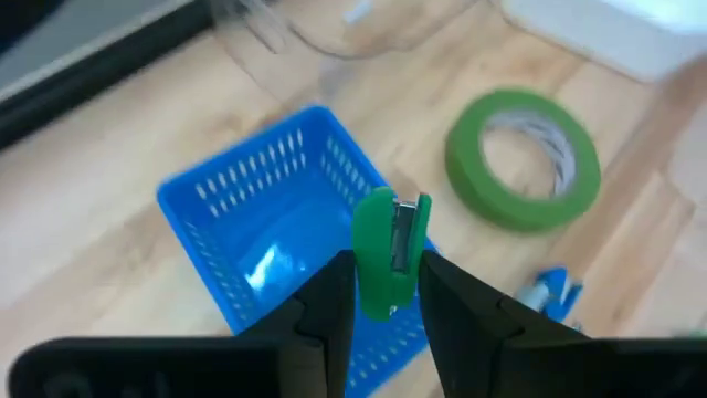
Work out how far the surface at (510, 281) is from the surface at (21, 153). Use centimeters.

That's roughly 35.8 centimeters.

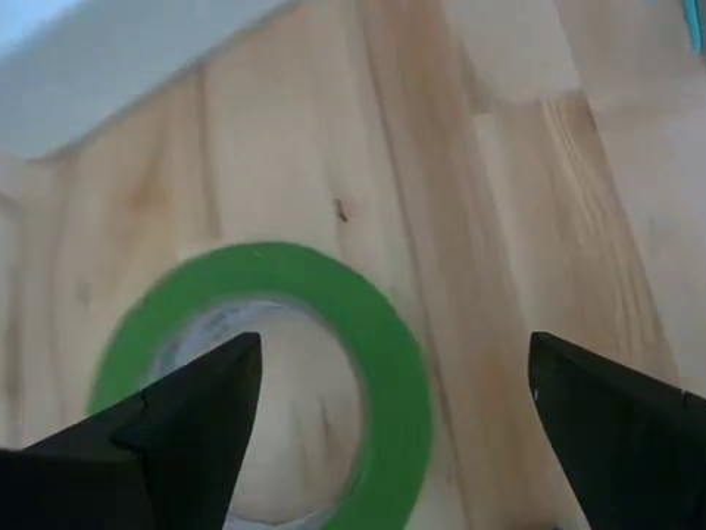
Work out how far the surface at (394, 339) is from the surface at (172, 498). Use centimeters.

That's roughly 9.4 centimeters.

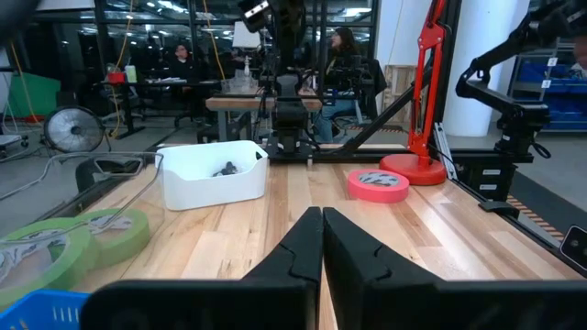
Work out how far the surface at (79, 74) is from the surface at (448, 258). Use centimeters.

That's roughly 544.8 centimeters.

